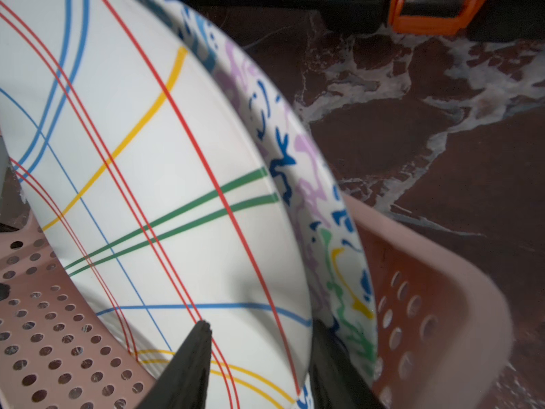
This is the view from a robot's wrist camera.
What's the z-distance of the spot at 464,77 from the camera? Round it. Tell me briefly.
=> Maybe 0.13 m.
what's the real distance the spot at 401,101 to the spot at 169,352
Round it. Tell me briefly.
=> Roughly 0.22 m in a straight line.
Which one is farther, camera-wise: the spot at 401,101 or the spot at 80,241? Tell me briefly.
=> That would be the spot at 80,241.
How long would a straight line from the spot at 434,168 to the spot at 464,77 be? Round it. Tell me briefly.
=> It's about 0.05 m.
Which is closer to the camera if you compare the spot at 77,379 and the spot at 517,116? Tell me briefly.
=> The spot at 517,116 is closer.
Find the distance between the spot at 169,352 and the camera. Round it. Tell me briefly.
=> 0.17 m or so.
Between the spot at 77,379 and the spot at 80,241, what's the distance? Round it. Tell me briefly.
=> Approximately 0.10 m.
